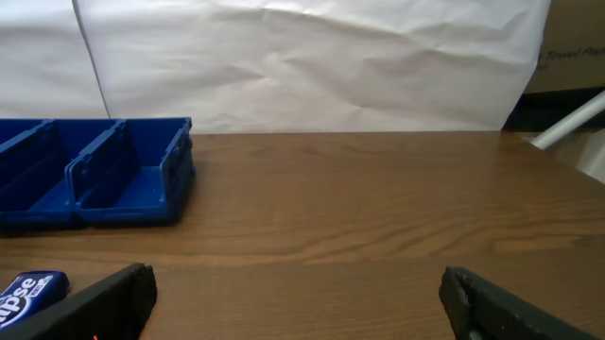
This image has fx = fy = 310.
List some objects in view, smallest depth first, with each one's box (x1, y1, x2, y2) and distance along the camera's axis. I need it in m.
1. blue gum pack: [0, 271, 69, 330], 0.257 m
2. blue plastic bin: [0, 120, 115, 230], 0.404 m
3. blue plastic bin: [68, 118, 195, 222], 0.468 m
4. white paper sheet: [0, 0, 107, 118], 0.516 m
5. white paper sheet: [79, 0, 549, 133], 0.541 m
6. brown cardboard box: [526, 0, 605, 93], 0.650 m
7. white tube: [531, 91, 605, 149], 0.674 m

